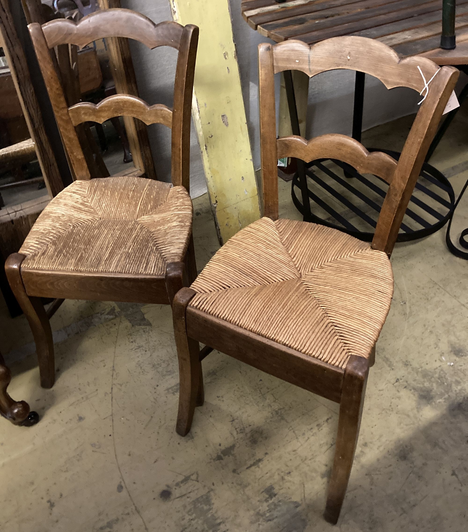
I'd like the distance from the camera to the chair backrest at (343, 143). Depth: 1.6 m.
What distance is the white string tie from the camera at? 1.4 m or so.
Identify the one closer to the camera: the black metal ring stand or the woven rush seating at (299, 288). The woven rush seating.
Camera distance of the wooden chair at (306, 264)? The depth is 1.6 m.
